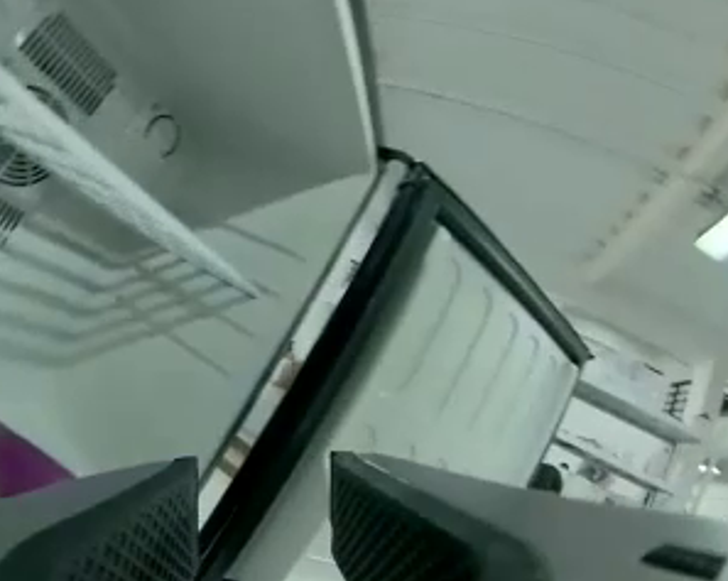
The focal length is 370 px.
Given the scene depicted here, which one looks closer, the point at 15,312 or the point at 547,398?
the point at 15,312

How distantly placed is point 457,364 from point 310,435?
7.09 inches

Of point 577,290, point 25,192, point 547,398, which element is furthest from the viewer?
point 577,290

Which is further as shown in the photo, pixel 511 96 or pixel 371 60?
pixel 511 96

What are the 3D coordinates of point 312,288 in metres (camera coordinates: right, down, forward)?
(-0.045, -0.002, 0.325)

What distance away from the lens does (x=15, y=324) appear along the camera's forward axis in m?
0.249

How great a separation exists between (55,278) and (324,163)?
0.292 metres

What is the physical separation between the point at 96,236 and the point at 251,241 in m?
0.163

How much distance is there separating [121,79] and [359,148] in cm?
22.9

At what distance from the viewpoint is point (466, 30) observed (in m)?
1.824

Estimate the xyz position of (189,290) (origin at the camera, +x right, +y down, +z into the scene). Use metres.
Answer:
(-0.167, 0.001, 0.331)

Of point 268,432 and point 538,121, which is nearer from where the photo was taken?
point 268,432

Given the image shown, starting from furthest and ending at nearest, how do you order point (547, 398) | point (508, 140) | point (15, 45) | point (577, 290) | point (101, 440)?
1. point (577, 290)
2. point (508, 140)
3. point (547, 398)
4. point (101, 440)
5. point (15, 45)

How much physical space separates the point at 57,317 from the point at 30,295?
0.143 feet

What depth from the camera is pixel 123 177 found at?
145 millimetres

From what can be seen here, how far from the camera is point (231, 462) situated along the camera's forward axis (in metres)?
0.286

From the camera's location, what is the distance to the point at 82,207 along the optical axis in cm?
27.6

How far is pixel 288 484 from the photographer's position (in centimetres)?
29.0

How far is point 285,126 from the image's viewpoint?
309mm

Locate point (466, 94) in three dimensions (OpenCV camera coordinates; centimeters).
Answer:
(70.7, -123.4, 226.9)

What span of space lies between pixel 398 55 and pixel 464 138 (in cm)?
79.0

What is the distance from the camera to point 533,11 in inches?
61.30

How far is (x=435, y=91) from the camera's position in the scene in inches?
92.79
